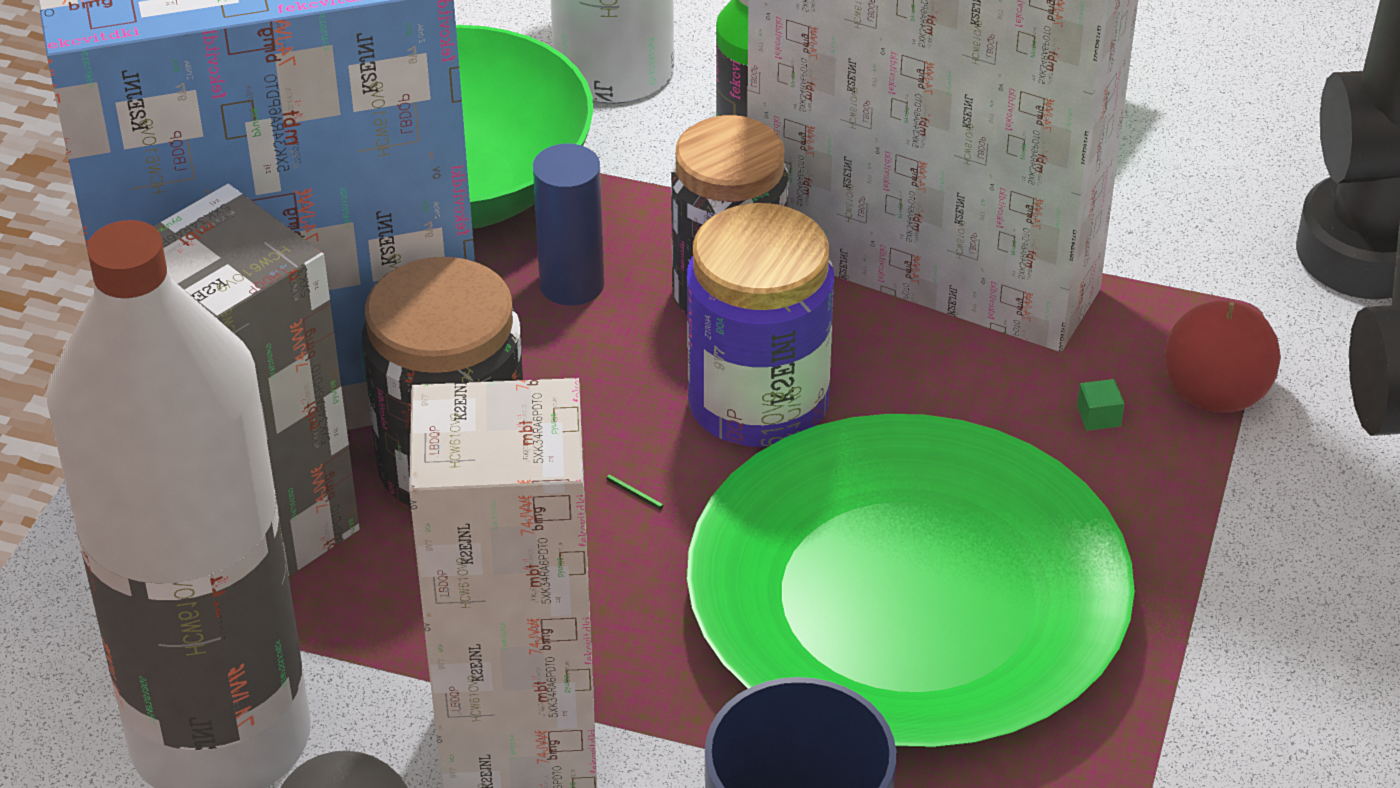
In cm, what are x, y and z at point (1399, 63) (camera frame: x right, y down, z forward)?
(36.6, -17.3, 146.4)

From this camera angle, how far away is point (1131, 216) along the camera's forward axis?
5.303 ft

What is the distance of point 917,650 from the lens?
137.7 cm

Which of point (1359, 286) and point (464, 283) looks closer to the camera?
point (464, 283)

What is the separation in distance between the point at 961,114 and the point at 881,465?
7.39 inches

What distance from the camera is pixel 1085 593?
139.1 cm

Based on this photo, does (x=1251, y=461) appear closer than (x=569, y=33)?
Yes

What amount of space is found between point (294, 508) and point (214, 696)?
0.151 m

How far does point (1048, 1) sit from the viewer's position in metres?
1.384

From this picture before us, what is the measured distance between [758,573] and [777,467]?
6.7 centimetres

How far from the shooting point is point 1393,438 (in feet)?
4.878

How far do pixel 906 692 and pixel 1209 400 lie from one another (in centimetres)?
24.9

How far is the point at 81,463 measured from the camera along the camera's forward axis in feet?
3.834

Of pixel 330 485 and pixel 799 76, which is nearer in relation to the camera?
pixel 330 485

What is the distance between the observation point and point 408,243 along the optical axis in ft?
4.640

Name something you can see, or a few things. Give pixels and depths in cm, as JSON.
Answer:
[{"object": "jar", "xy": [759, 324], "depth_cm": 141.3}, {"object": "cube", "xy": [1100, 404], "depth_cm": 147.9}]

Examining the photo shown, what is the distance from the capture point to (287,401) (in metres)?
1.344

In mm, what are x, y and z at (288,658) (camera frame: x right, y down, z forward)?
(-190, 122, 1291)
